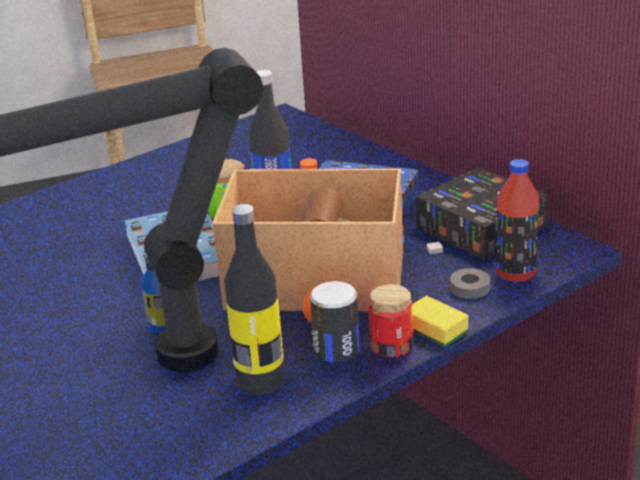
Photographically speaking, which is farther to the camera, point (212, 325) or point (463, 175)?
point (463, 175)

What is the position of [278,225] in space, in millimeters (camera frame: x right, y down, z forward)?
(-68, -24, 1802)

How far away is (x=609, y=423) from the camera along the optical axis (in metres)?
2.28

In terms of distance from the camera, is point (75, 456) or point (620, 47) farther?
point (620, 47)

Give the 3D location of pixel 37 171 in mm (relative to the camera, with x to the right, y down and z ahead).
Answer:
(-1054, -256, 4112)

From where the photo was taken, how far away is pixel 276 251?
182.7 cm

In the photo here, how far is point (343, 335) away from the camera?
1714 millimetres

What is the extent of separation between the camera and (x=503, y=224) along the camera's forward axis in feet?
6.17

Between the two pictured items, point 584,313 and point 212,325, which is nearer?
point 212,325

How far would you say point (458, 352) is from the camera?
70.10 inches

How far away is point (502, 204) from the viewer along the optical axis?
6.114 ft

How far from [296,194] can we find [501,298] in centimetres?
41.2

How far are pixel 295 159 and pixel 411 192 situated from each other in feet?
1.12

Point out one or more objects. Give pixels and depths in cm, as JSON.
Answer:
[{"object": "cup", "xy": [324, 205], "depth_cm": 188.8}, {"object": "sponge", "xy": [438, 321], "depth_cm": 176.5}]

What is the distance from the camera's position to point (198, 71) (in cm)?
157.0

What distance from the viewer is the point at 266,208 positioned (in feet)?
6.60

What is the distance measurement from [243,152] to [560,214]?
0.72 meters

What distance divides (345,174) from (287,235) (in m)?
0.21
